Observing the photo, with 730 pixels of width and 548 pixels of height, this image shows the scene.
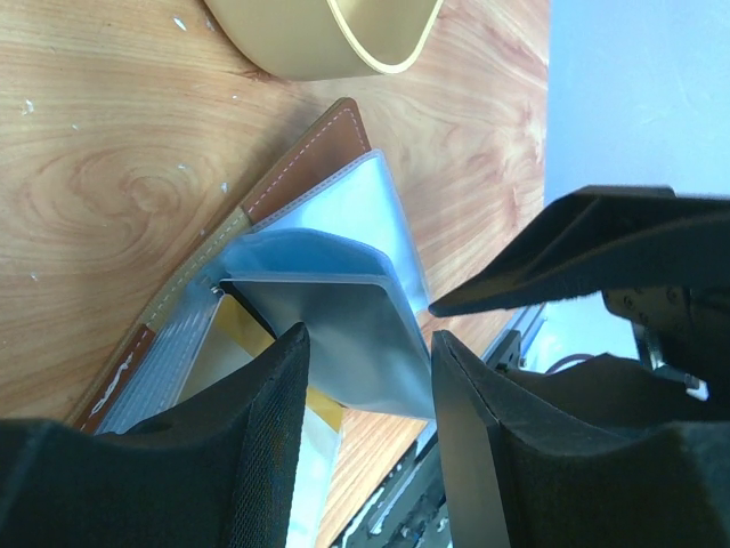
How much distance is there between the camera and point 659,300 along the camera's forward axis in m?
0.185

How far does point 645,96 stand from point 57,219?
0.649 meters

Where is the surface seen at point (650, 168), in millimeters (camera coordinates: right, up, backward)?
(352, 130, -596)

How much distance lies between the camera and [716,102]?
21.51 inches

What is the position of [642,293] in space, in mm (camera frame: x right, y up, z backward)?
(111, -8, -193)

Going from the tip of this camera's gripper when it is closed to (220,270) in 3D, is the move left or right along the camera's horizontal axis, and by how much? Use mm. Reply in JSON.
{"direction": "left", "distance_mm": 43}

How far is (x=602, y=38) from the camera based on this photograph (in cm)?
58.2

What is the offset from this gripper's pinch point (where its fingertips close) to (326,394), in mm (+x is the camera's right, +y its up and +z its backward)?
(-16, -24, -33)

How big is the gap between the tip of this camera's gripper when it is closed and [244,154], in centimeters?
7.2

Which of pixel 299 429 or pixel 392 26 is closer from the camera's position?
pixel 299 429

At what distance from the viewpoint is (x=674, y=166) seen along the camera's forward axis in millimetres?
583

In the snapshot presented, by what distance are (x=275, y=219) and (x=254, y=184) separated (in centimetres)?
2.8

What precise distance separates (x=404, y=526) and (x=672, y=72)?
0.572m

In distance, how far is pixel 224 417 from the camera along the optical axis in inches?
3.19

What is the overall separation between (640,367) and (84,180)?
0.712ft

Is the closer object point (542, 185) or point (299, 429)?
point (299, 429)

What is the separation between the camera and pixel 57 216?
4.33 inches

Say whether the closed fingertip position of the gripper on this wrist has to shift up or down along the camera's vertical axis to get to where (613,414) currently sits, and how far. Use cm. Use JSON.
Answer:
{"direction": "down", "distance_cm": 3.5}

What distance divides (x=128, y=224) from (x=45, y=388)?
0.043 m

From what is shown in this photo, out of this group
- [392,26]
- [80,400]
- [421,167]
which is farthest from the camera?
[421,167]

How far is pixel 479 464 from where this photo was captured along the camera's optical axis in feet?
0.256

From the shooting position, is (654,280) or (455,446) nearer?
(455,446)

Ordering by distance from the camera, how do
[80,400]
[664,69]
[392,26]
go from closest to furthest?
[80,400], [392,26], [664,69]

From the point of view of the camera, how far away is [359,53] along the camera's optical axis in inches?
5.16

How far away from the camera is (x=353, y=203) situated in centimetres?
15.7

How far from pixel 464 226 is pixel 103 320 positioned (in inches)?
10.79

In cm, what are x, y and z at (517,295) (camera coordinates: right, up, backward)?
(5.6, -0.8, -18.0)
